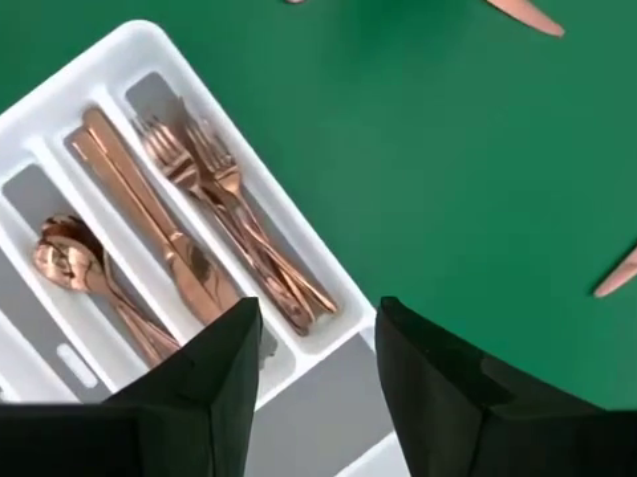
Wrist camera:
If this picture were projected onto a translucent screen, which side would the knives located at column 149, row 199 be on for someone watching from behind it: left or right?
right
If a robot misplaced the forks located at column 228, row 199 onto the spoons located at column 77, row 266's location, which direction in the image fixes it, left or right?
right
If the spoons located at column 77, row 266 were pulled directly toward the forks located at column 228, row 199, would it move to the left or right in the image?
right
